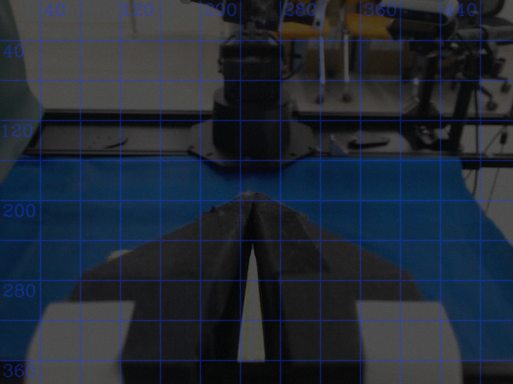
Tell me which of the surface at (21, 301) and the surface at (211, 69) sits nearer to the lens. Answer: surface at (21, 301)
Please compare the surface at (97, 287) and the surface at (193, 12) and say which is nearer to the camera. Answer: surface at (97, 287)
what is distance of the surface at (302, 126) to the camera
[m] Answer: 0.77
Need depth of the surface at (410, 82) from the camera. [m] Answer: 3.19
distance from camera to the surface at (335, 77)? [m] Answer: 3.23
